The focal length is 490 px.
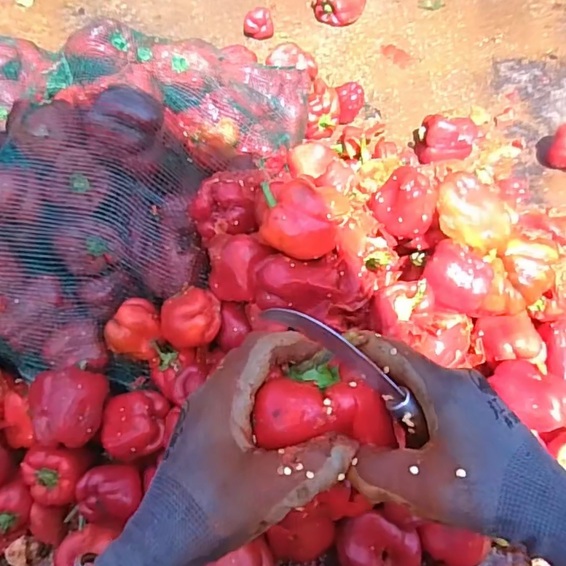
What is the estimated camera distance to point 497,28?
1264 millimetres

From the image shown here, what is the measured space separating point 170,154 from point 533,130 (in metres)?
0.78

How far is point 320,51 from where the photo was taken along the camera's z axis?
1.25m

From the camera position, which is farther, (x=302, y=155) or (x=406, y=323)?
(x=302, y=155)

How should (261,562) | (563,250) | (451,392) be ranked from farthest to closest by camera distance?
(563,250) > (261,562) > (451,392)

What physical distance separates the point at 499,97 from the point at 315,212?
76.6 cm

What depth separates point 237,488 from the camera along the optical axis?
0.827ft

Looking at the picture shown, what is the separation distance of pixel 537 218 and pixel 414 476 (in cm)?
73.0

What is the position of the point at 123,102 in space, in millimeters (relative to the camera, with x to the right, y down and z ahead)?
(-213, -241, 662)

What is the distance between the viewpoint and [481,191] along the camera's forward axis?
0.64 meters

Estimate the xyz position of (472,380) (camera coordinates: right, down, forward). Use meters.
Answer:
(0.104, 0.054, 0.269)

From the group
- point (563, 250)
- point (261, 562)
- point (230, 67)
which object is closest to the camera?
point (261, 562)

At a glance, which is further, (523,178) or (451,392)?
(523,178)

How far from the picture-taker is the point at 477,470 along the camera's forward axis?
241 mm

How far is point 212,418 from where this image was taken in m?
0.27

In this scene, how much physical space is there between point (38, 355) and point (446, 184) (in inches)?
23.80

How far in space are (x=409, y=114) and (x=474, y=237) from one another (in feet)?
1.87

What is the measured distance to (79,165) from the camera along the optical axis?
0.71 metres

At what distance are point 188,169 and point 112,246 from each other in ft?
0.53

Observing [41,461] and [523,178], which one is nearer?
[41,461]

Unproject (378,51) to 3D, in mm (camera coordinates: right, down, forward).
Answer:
(238, -578, 1234)

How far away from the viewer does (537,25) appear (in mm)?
1247

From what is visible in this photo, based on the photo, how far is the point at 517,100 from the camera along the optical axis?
3.597 feet
